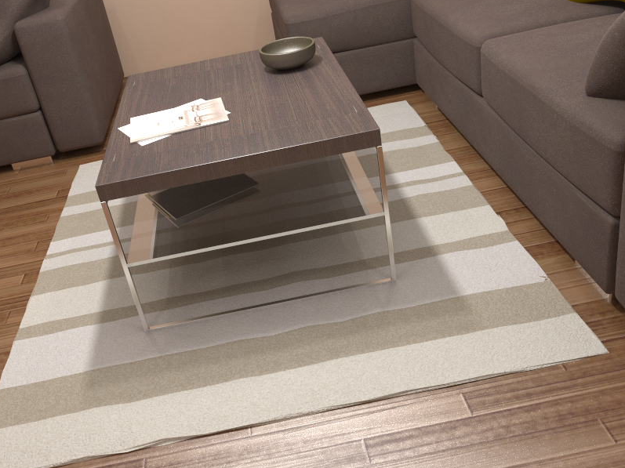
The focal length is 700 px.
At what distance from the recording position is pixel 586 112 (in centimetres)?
197

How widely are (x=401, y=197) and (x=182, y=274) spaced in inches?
36.7

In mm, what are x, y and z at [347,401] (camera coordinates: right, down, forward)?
(95, 455, 1896)

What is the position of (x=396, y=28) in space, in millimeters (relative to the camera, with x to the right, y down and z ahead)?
(433, -1062, 3607)

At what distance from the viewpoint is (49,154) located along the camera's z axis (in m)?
3.70

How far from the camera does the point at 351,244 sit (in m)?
2.57

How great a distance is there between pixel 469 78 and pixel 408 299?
3.58 feet

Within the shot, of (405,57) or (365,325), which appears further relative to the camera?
(405,57)

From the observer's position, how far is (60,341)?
2317mm

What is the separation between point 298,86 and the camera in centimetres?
249

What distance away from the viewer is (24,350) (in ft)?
7.56

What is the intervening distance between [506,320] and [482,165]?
1.04 m

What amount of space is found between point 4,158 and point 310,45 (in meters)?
1.98

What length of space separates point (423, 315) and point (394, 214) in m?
0.64

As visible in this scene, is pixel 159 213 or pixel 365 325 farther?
pixel 159 213

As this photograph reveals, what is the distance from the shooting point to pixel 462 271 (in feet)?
7.68

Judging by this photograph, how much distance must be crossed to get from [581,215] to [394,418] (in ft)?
2.74

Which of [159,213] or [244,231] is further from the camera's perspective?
[159,213]

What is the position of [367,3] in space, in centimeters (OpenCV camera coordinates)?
(28, -117, 353)

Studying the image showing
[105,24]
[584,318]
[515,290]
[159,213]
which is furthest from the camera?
[105,24]

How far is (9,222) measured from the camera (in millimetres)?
3197

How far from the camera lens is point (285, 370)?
2.04 meters

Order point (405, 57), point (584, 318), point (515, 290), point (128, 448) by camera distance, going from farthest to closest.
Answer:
point (405, 57) > point (515, 290) > point (584, 318) > point (128, 448)
